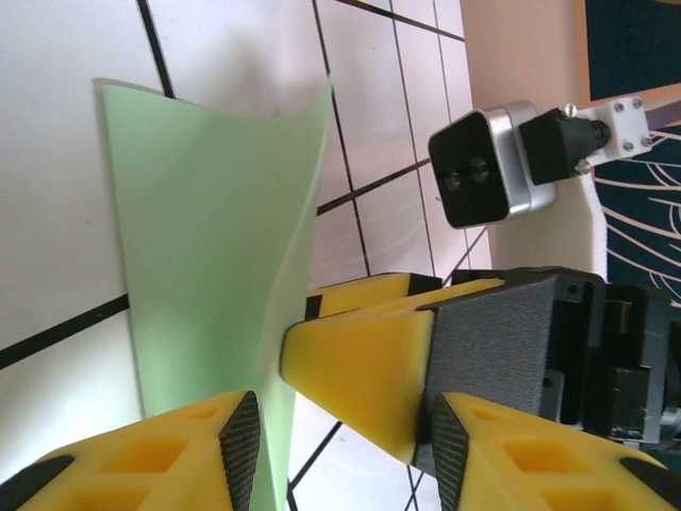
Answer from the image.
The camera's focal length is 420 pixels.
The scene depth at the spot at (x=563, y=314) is 122 millimeters.
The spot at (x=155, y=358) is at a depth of 122 millimeters.
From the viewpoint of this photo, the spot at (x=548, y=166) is 141 millimeters away.
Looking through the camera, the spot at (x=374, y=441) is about 96 millimeters away.
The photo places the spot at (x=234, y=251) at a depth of 149 millimeters.
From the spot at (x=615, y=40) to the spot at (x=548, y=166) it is 428 millimeters.
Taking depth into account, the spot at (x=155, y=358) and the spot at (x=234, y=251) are 45 millimeters apart.
